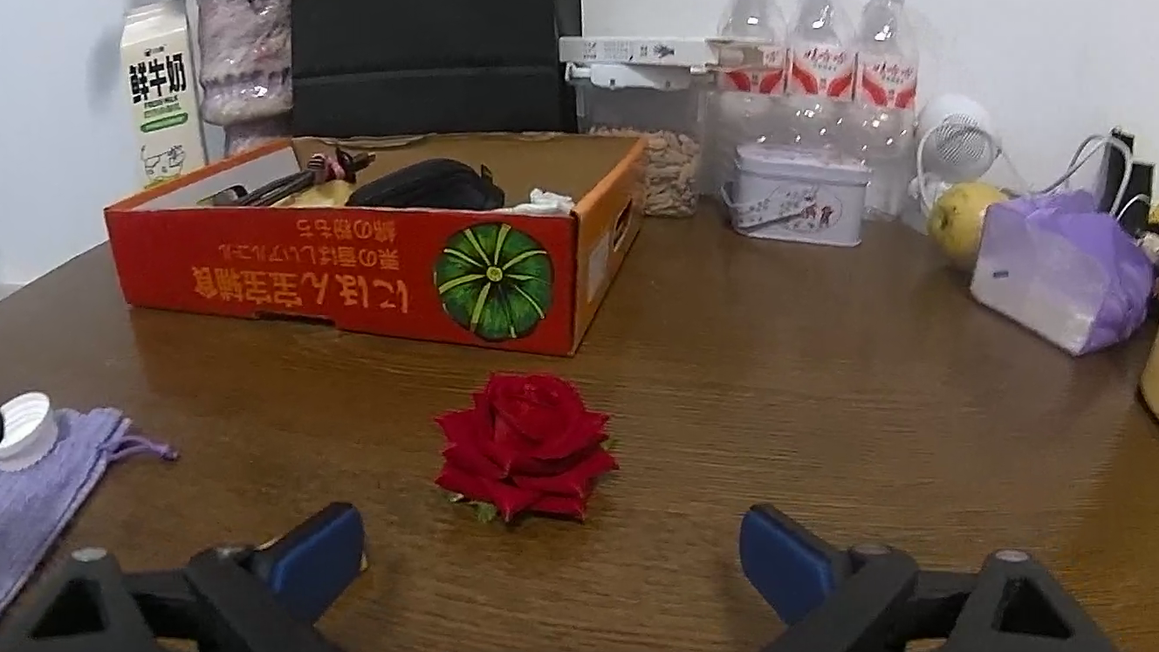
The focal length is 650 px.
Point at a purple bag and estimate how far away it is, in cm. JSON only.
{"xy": [1055, 266], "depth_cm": 30.8}
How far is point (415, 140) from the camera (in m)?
0.512
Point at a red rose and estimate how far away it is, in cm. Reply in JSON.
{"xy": [526, 451], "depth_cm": 20.3}
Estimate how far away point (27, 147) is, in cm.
76.7
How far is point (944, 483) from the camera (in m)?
0.218
